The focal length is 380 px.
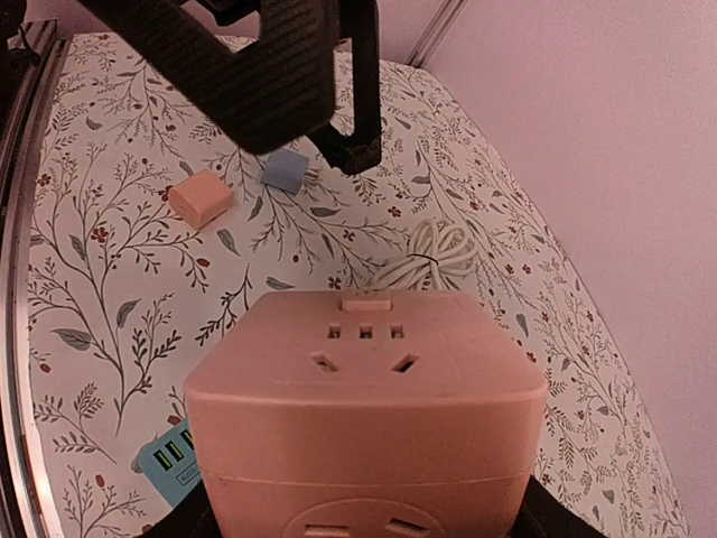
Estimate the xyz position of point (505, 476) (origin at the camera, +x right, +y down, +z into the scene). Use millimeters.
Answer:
(24, 34, 53)

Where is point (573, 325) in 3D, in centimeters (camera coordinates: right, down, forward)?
(30.4, 8.4, 48.4)

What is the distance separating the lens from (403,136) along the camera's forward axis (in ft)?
1.80

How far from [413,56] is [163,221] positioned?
2.302 feet

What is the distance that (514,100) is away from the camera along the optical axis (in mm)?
619

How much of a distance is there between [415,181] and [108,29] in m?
0.54

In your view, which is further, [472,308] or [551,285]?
[551,285]

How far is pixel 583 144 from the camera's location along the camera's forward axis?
1.728ft

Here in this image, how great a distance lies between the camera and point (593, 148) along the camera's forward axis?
20.21 inches

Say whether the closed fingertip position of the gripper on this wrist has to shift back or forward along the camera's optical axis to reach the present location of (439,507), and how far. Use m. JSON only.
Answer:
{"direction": "back", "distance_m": 0.039}

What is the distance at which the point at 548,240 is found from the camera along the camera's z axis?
578 millimetres

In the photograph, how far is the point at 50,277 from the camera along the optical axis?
232 millimetres

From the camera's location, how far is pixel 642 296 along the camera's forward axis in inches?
18.66

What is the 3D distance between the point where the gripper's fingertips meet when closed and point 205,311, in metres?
0.23

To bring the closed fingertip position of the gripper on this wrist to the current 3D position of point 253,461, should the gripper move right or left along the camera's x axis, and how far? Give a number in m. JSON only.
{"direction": "left", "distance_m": 0.018}

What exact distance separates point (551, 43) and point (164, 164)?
0.63 metres

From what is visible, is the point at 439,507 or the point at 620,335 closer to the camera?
the point at 439,507

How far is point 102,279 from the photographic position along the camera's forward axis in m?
0.25

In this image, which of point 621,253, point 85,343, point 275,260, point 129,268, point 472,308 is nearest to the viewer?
point 472,308

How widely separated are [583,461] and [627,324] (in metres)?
0.25

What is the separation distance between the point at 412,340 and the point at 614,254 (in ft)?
1.92

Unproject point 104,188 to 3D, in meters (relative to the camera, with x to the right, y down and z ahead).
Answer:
(-0.235, -0.072, 0.293)

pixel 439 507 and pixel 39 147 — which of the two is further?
pixel 39 147

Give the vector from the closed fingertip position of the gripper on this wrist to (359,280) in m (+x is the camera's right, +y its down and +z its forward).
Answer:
(-0.002, -0.039, 0.271)

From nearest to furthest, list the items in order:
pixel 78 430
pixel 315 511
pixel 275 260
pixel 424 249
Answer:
pixel 315 511 → pixel 78 430 → pixel 275 260 → pixel 424 249

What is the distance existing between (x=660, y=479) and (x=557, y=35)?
2.452ft

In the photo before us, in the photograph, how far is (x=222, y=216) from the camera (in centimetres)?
33.5
